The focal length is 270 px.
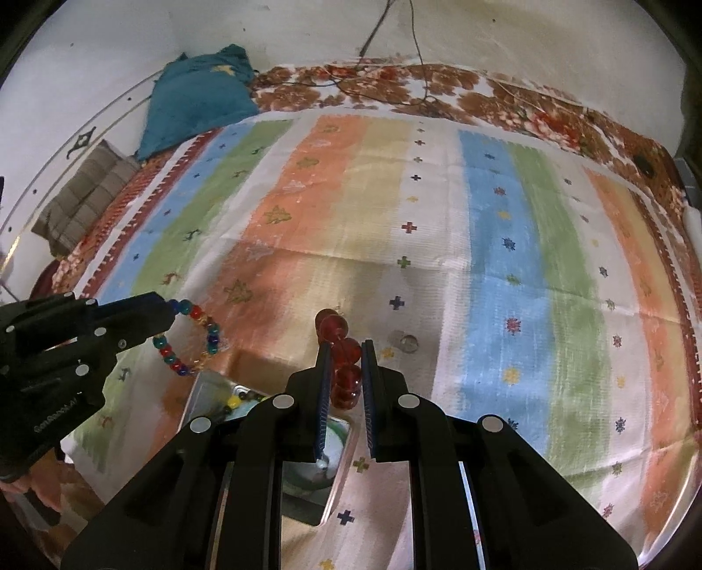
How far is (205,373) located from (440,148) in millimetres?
514

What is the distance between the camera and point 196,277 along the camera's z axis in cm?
33.5

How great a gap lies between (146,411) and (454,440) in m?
0.339

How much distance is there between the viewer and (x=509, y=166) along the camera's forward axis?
0.413 meters

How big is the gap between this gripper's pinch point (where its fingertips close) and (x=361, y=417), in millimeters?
136

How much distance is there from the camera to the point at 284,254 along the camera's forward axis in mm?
344

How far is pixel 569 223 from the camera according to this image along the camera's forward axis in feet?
1.094

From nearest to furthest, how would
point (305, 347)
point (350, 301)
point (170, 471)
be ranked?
point (170, 471) < point (305, 347) < point (350, 301)

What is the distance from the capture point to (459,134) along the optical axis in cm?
47.7

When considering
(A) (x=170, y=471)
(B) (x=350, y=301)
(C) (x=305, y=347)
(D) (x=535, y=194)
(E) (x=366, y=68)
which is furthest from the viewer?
(E) (x=366, y=68)

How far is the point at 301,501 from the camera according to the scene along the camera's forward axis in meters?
0.189

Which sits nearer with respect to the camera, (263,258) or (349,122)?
(263,258)

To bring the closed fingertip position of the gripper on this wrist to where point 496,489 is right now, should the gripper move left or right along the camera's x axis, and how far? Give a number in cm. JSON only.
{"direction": "right", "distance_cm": 3.5}

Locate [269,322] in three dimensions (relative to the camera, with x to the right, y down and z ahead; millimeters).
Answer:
(-91, 40, 294)

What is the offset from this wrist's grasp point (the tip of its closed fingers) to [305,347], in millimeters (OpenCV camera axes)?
(-48, 28, 148)

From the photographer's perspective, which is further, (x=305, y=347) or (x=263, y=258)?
(x=263, y=258)

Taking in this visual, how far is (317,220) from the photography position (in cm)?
37.2

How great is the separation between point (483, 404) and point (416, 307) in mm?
127

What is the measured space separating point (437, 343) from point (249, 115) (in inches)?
28.93

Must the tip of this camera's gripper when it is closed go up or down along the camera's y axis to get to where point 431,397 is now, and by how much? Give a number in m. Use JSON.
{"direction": "down", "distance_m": 0.070}

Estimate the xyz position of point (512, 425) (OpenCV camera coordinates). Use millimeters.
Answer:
(161, 138, 207)

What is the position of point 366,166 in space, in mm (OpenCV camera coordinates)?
(28, -204, 427)

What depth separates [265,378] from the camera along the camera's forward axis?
0.856 feet

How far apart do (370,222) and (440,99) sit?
1.632 feet

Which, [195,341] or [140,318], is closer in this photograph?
[140,318]

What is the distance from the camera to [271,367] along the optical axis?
0.267 m

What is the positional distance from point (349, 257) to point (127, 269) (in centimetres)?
40.4
